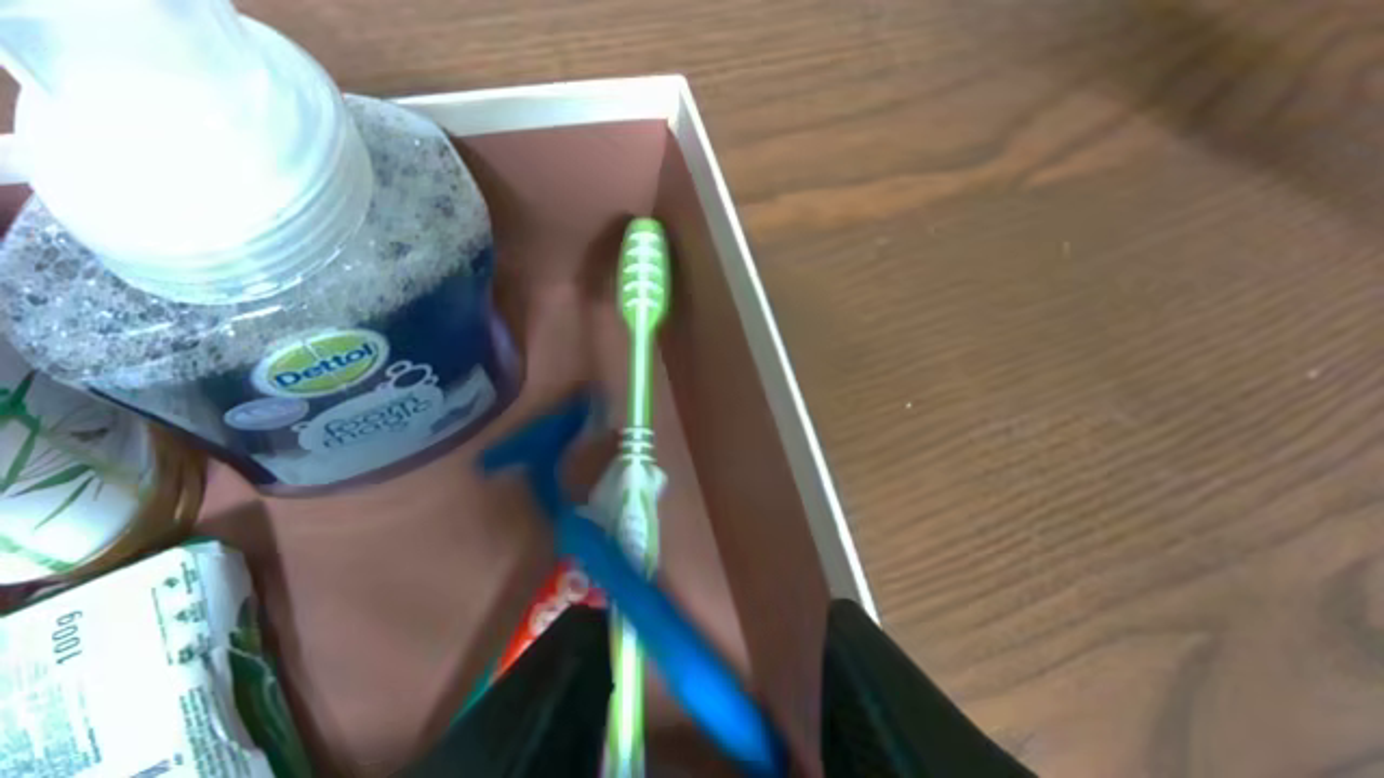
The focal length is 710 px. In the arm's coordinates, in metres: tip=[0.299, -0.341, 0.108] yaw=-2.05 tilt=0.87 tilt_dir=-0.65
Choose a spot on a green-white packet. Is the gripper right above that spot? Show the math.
Green-white packet: at (141, 694)
Where the gripper would land: (611, 659)
Offset right in the image ≈ -0.104 m
Offset up in the image ≈ -0.010 m
Image right, in the arm's axes = (cos(yaw), sin(yaw)) = (cos(-2.05), sin(-2.05)) = (-0.461, -0.887)
Image up, in the arm's axes = (-sin(yaw), cos(yaw)) = (0.887, -0.461)
Move = offset right × image right + offset up × image up = -0.104 × (-0.461, -0.887) + (-0.010) × (0.887, -0.461) = (0.039, 0.097) m
New position = tip + move = (0.299, -0.341) + (0.039, 0.097) = (0.338, -0.244) m
Distance to move = √(0.039² + 0.097²) = 0.105 m
Lined up (within 0.02 m)? 0.105 ≥ 0.02, so no
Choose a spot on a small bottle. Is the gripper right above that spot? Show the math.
Small bottle: at (247, 251)
Where the gripper would land: (611, 659)
Offset right in the image ≈ -0.067 m
Offset up in the image ≈ 0.052 m
Image right, in the arm's axes = (cos(yaw), sin(yaw)) = (cos(-2.05), sin(-2.05)) = (-0.461, -0.887)
Image up, in the arm's axes = (-sin(yaw), cos(yaw)) = (0.887, -0.461)
Move = offset right × image right + offset up × image up = -0.067 × (-0.461, -0.887) + 0.052 × (0.887, -0.461) = (0.077, 0.035) m
New position = tip + move = (0.299, -0.341) + (0.077, 0.035) = (0.376, -0.306) m
Distance to move = √(0.077² + 0.035²) = 0.085 m
Lined up (within 0.02 m)? 0.085 ≥ 0.02, so no
